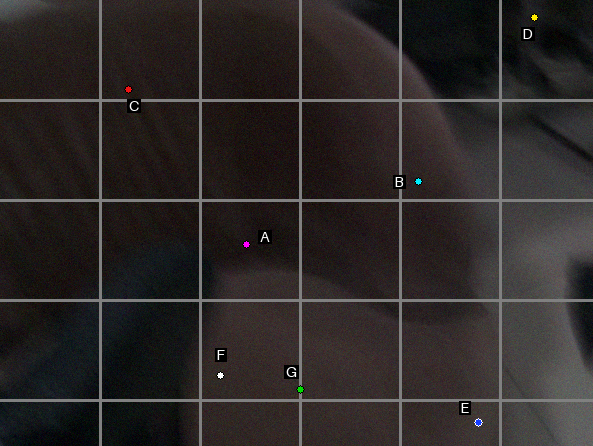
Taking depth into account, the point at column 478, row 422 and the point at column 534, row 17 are 1209 mm apart.
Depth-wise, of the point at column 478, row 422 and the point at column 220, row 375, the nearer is the point at column 478, row 422.
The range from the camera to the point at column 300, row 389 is 611 mm.
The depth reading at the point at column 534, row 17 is 1429 mm.
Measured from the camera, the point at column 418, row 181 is 584 mm away.
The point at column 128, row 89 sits 749 mm from the camera.
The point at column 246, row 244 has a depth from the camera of 806 mm.
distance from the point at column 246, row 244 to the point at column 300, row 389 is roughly 255 mm
